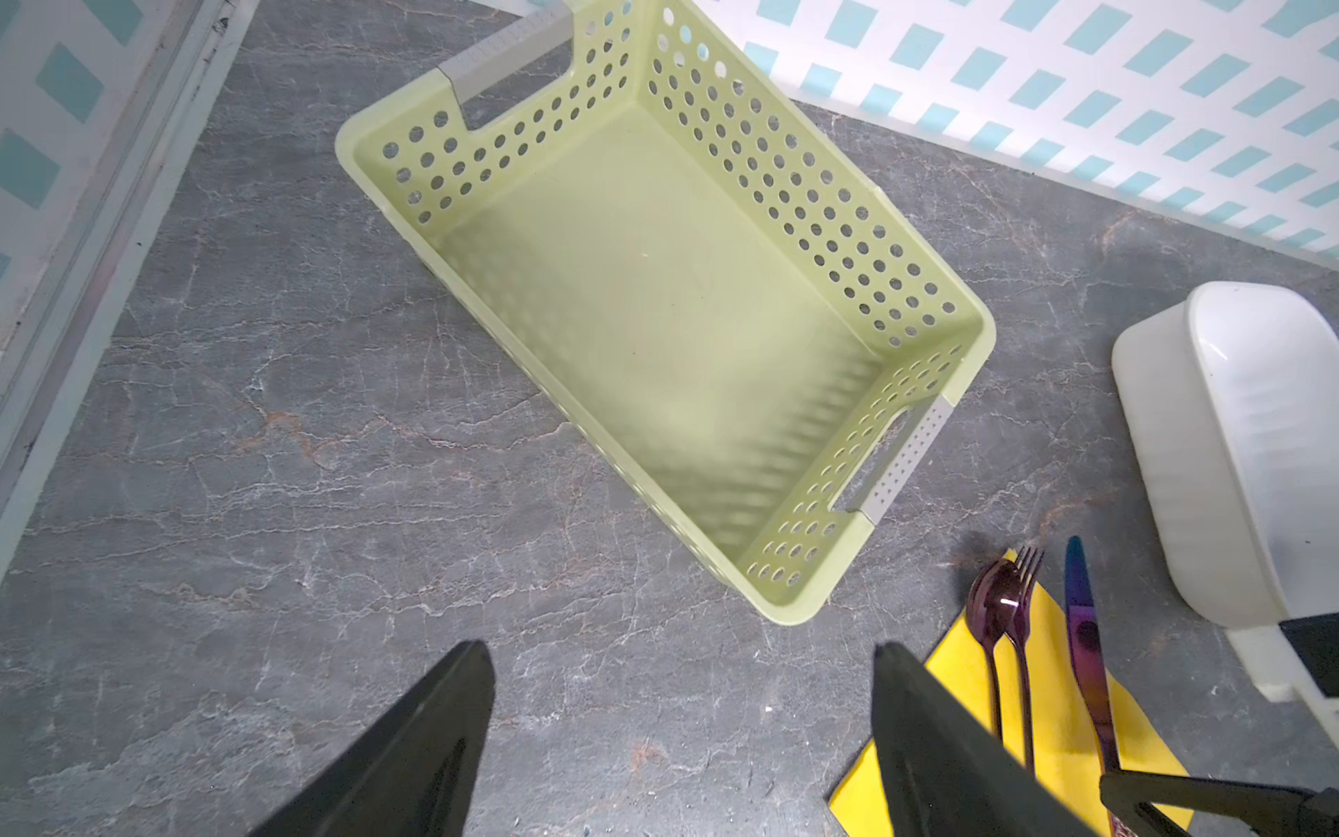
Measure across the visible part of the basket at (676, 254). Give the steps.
True size ≈ 29.4 cm
Opposite edges: (481, 42), (897, 491)
Apparent size = √((897 - 481)² + (491 - 42)²) = 612 px
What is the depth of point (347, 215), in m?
0.29
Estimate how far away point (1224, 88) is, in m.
0.39
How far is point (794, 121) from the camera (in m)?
0.28
